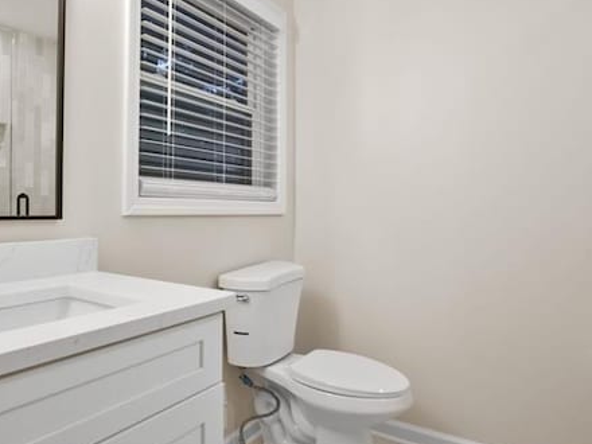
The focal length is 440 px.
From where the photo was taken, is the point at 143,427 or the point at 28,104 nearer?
the point at 143,427

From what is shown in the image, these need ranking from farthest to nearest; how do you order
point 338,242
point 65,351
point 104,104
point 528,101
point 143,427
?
point 338,242 → point 528,101 → point 104,104 → point 143,427 → point 65,351

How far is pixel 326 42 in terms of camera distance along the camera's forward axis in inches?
90.8

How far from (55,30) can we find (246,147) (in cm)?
106

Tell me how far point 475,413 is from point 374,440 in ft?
1.55

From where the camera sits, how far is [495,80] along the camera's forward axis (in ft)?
6.37

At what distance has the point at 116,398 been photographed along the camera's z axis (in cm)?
75

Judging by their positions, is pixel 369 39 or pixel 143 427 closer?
pixel 143 427

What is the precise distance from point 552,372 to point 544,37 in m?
1.33

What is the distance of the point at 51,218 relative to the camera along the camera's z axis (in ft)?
3.87

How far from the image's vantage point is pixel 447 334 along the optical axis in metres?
2.06

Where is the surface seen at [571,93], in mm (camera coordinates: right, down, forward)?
(1050, -497, 1825)

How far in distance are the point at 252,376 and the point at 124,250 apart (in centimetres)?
86

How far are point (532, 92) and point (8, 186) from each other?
192 centimetres

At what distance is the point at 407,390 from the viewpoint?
5.39 ft

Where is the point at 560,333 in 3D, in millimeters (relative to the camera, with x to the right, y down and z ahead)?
(1024, 433, 1871)

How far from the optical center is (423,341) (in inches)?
83.2

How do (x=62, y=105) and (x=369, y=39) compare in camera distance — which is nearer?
(x=62, y=105)

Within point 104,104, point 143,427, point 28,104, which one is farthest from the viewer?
point 104,104

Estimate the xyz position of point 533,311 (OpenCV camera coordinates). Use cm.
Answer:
(95, 36, 191)

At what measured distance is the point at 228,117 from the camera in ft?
6.49

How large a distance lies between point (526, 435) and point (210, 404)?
154cm

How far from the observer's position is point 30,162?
3.72 ft
